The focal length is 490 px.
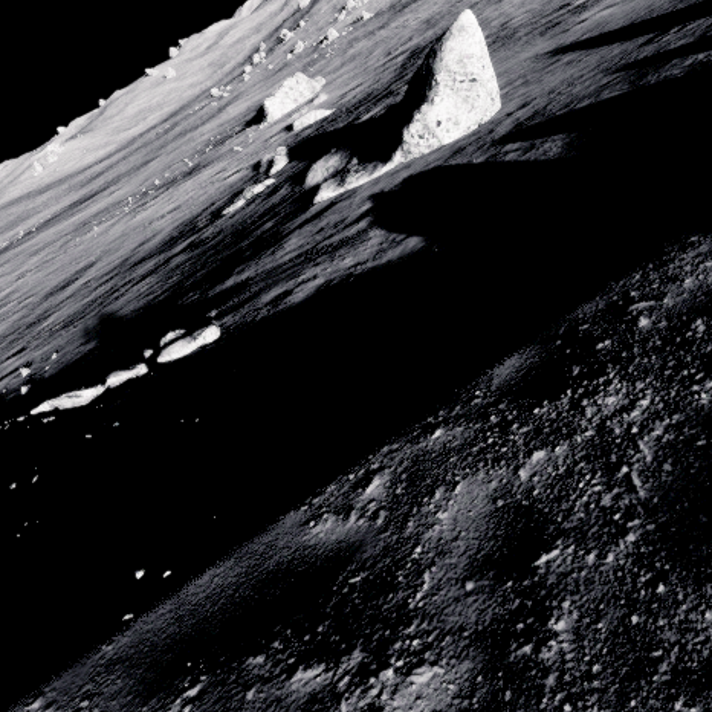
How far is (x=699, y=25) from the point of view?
11085 mm

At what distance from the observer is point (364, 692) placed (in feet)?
7.22

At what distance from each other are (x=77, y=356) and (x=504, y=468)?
16485 millimetres

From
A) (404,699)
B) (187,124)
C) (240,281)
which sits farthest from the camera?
(187,124)

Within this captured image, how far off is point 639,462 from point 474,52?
13.8m

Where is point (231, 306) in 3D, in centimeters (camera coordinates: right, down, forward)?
(-272, -113, 1068)

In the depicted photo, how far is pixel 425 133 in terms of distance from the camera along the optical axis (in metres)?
13.7

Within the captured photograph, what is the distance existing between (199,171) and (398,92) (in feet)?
60.1

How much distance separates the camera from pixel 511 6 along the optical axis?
3151 cm

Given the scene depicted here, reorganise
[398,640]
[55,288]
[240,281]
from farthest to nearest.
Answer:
[55,288], [240,281], [398,640]

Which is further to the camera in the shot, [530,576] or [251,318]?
[251,318]

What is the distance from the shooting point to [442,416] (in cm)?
360

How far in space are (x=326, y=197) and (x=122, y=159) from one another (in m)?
69.5

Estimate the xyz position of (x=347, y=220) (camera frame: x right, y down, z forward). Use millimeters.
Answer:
(-216, -3595, 12621)

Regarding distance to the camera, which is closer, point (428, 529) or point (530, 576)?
point (530, 576)

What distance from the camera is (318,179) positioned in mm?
18401

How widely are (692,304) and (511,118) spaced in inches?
433

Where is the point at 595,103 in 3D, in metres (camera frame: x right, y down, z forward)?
(5.26, -5.59, 10.33)

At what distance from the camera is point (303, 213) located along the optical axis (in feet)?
51.8

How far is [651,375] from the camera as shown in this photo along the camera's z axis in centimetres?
315

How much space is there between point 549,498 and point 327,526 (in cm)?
132

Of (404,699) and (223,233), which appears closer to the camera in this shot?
(404,699)

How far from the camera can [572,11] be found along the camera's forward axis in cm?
2154
